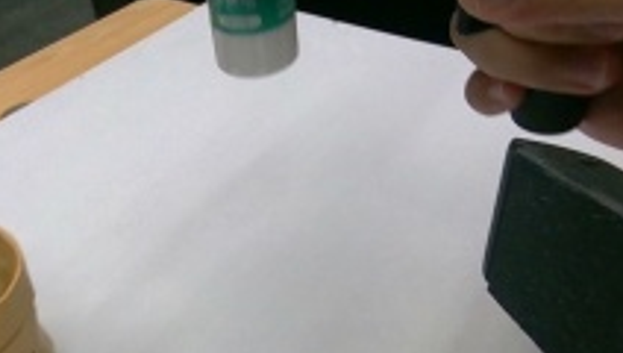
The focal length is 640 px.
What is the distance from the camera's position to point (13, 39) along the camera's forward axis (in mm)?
2027

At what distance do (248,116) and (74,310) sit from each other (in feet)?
0.677

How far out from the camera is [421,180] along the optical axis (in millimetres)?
412

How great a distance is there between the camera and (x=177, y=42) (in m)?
0.559

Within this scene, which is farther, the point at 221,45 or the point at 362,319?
the point at 362,319

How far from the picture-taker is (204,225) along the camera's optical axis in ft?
1.208

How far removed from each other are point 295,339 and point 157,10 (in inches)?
18.05

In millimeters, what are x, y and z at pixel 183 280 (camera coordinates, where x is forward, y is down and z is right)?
(332, 55, -68)

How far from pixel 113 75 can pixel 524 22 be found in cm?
39.4

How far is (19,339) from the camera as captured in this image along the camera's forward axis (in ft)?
0.748

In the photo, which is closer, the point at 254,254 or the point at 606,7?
the point at 606,7

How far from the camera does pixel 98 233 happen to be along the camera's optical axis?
0.356m

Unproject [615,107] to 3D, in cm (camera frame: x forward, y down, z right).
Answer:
(23.9, -2.3, 10.1)

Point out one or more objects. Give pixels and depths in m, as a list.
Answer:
- glue stick (254,13): 0.173 m

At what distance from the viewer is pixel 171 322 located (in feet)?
1.014

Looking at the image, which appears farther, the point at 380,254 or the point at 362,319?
the point at 380,254

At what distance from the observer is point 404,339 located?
0.311 meters

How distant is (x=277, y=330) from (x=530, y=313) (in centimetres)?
22.1
